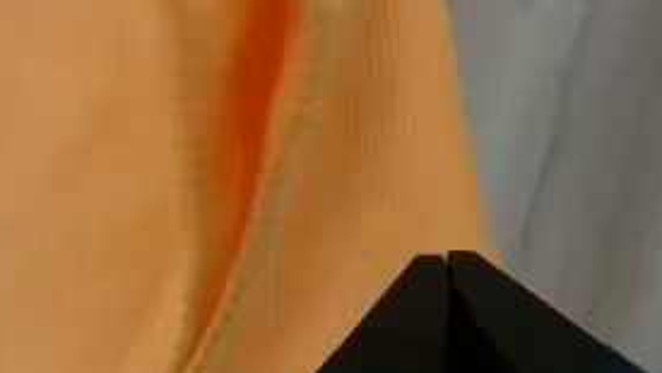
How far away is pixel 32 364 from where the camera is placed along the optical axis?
165mm

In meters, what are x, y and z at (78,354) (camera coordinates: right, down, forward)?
(-0.052, 0.035, 0.166)

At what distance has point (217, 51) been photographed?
184 mm

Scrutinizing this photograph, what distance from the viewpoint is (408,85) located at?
177 millimetres

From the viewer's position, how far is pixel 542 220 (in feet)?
0.607

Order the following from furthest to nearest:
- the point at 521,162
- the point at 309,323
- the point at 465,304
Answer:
the point at 521,162 → the point at 309,323 → the point at 465,304

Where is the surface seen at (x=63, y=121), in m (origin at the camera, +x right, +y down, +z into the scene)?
(-0.061, -0.015, 0.181)

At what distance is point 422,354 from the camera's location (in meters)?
0.073

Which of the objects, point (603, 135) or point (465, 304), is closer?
point (465, 304)

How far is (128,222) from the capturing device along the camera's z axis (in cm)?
17.5

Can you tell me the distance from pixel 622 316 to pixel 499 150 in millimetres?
48

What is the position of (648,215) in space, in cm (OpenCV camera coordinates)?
(7.8, 0.7, 18.7)

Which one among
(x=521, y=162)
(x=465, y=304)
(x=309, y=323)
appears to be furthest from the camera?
(x=521, y=162)

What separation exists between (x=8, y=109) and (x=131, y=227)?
1.60 inches

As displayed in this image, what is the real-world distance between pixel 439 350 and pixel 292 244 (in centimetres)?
9.7

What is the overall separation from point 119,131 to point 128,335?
0.046 meters

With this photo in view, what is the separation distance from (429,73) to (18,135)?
95 millimetres

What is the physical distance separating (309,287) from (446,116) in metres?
0.050

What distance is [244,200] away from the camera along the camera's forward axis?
0.176 meters

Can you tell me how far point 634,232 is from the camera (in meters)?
0.185

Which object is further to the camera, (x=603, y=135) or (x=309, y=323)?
(x=603, y=135)

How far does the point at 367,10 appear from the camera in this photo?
177 mm
